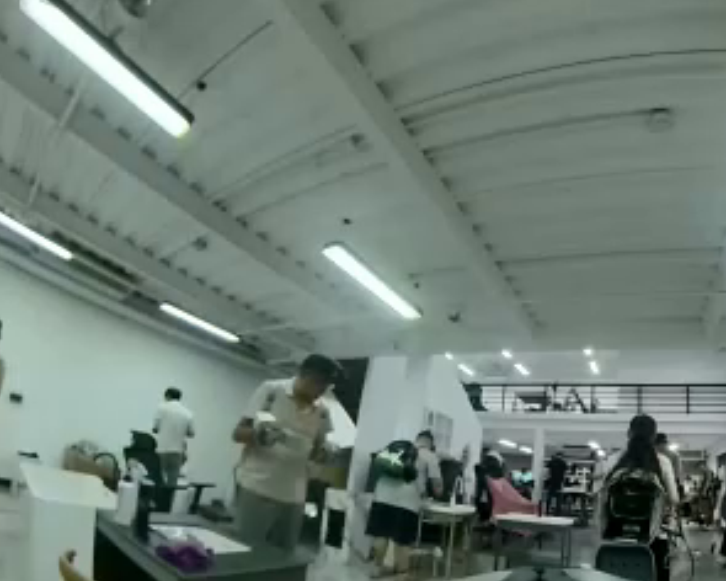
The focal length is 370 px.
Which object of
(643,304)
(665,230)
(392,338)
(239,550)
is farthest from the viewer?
(392,338)

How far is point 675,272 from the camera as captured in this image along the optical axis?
2.277 meters

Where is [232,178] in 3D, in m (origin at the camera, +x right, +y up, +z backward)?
(-0.989, 0.833, -3.042)

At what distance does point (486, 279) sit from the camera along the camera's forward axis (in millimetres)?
2961

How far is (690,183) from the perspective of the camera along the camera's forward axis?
163.1cm

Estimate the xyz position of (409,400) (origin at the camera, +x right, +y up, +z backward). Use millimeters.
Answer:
(517, -1320, -4503)

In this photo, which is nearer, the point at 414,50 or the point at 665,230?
the point at 414,50

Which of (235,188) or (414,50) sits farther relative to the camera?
(235,188)

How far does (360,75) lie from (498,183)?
40.09 inches

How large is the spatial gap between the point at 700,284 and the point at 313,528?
5.121 metres

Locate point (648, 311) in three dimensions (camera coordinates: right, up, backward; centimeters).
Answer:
(266.1, -7.5, -288.0)

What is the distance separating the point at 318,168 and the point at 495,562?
12.028 feet

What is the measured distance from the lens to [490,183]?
91.44 inches

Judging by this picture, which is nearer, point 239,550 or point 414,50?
point 239,550

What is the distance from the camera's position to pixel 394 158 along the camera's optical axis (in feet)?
7.099

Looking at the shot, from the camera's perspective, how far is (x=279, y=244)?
374.9 cm

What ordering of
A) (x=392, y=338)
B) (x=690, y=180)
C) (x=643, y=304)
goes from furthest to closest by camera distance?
(x=392, y=338), (x=643, y=304), (x=690, y=180)

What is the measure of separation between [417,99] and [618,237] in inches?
63.72

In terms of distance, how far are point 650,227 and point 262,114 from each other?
8.422 feet

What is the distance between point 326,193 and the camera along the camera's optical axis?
114.70 inches

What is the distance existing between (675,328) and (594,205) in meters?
2.057

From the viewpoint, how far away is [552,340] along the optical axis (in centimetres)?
377.3

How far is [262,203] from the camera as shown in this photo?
3.231 m
